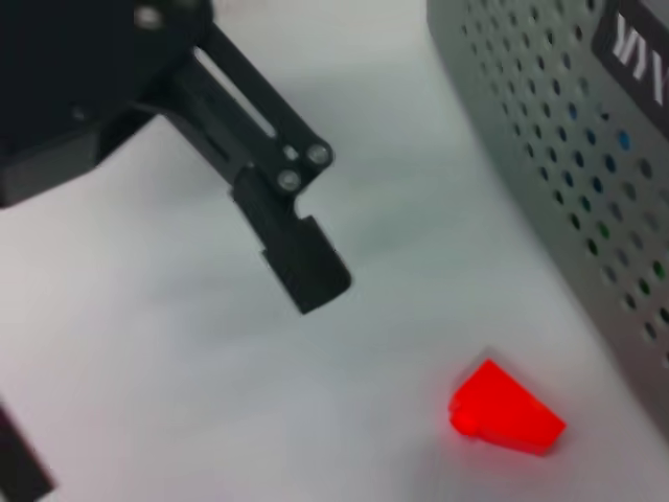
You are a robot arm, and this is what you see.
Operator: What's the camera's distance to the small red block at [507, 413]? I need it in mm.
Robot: The camera is 198 mm from the small red block at [507, 413].
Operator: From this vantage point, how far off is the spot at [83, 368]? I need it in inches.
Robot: 8.7 in or so.
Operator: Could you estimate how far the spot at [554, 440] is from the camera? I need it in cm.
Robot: Looks like 19.4 cm.
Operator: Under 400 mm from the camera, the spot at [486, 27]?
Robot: Yes
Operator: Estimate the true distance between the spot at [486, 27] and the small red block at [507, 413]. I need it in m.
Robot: I get 0.129 m.
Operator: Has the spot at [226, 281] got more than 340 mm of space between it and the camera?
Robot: No
